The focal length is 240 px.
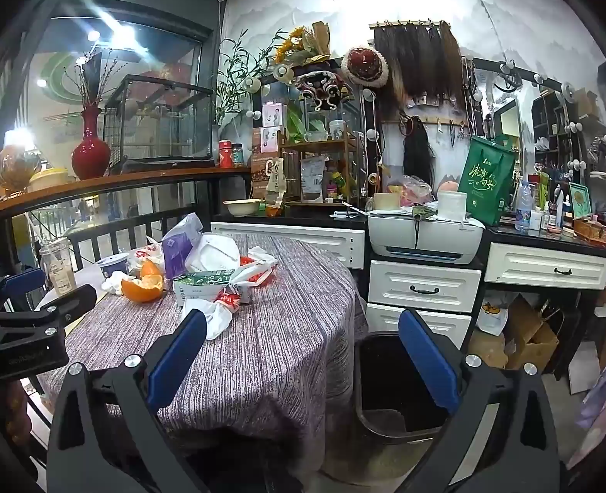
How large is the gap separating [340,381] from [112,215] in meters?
1.559

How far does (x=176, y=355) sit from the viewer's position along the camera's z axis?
7.6 centimetres

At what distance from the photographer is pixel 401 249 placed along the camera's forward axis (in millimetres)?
767

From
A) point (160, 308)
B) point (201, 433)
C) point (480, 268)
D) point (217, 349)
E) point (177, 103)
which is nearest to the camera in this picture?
point (201, 433)

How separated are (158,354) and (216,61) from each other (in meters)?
1.984

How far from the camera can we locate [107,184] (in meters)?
0.654

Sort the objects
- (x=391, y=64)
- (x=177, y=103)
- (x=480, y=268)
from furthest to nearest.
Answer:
(x=177, y=103)
(x=391, y=64)
(x=480, y=268)

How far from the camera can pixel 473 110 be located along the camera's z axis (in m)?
0.754

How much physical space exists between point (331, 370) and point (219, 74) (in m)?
1.856

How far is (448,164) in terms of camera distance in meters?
0.956

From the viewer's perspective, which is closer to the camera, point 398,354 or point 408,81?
point 398,354

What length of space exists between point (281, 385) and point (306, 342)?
0.068 m

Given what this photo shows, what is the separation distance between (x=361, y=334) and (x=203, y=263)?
348 mm

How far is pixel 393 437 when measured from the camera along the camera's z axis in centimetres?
24.4

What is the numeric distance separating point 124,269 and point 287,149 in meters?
0.914

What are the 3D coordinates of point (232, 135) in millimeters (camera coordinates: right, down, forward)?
(-489, -767, 1476)

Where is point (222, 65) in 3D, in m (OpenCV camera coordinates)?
(-0.576, -1.289, 1.266)

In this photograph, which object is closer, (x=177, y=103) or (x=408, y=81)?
(x=408, y=81)

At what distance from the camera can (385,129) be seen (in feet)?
3.369

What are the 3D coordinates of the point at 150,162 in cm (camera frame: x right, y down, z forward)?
(-69.3, -38.0, 87.2)

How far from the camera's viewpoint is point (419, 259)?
0.747m

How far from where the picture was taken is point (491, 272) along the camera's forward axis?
2.111ft

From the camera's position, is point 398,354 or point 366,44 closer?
point 398,354
